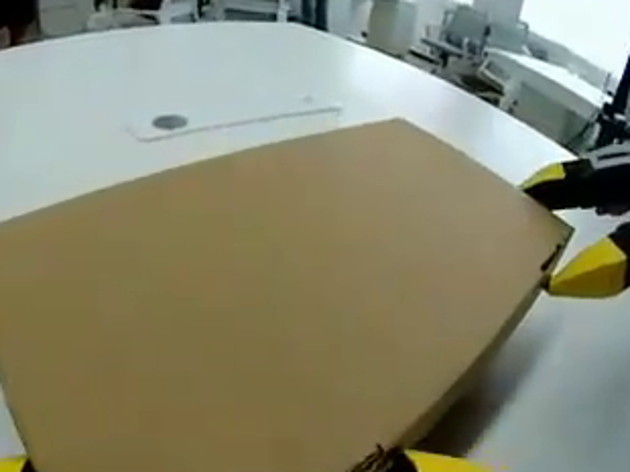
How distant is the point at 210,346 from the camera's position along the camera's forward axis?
11.6 cm

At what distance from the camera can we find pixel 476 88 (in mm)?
4082

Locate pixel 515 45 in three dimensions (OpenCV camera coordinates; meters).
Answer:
(2.085, -1.883, 3.676)

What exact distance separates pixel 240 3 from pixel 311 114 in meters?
2.649

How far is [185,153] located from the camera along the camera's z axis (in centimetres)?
40.2

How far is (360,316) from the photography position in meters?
0.140

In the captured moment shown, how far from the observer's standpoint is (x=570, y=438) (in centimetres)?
23.0

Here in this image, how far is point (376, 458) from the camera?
104 millimetres

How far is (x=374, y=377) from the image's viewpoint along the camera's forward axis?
123mm

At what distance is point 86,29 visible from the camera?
2433mm

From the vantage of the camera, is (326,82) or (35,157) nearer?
(35,157)

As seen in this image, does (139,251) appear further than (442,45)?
No

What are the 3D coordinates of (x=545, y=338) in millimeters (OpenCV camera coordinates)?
(188, 75, 301)

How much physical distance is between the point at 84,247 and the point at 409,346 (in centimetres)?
11.5

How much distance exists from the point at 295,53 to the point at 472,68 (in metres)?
3.981

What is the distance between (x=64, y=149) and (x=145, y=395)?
1.195 feet

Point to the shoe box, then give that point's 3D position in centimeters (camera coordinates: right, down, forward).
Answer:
[250,338], at (-1.8, 3.0, 12.2)

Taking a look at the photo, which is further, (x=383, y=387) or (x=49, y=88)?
(x=49, y=88)
